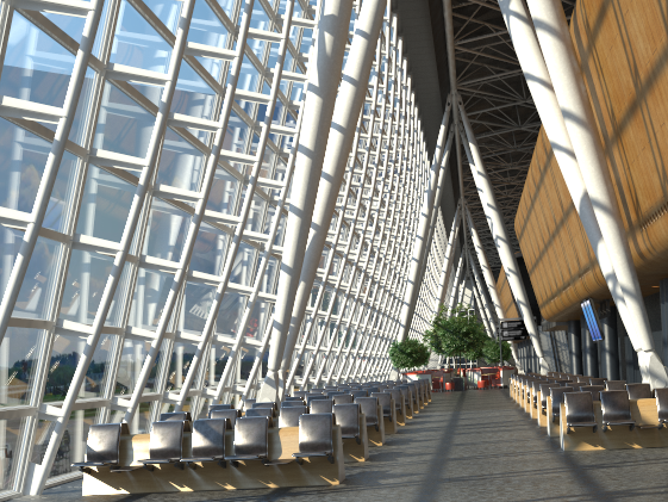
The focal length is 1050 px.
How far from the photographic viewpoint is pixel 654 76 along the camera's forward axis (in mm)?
14923

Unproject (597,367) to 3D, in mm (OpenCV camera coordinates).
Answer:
(10314, 4561, 40555)

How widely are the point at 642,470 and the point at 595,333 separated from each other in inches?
766

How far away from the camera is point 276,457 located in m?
12.9

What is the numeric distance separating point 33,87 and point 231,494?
5151 millimetres

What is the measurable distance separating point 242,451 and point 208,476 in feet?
1.75

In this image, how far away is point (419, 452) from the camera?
16.6 metres

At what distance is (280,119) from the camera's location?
24.5 metres

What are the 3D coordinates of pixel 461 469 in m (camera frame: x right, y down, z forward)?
(1.69, 2.88, 13.67)

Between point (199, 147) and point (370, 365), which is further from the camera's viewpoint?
point (370, 365)

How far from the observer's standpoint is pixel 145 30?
600 inches

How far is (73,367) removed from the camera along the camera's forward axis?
14.7 metres

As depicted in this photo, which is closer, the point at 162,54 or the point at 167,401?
the point at 162,54

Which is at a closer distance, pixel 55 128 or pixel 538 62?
pixel 55 128

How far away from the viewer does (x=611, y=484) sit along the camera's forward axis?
11.1m

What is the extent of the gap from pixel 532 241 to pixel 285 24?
24.4 m

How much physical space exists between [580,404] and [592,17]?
21.9 ft

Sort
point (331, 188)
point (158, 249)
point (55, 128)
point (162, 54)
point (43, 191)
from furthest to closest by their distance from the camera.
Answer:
point (331, 188), point (158, 249), point (162, 54), point (55, 128), point (43, 191)

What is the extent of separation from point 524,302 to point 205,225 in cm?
3436

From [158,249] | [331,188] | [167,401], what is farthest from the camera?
[331,188]

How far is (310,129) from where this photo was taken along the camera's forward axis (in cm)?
2004

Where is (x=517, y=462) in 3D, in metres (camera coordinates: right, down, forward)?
(2.53, 2.90, 14.20)

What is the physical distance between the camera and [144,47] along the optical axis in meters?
15.3
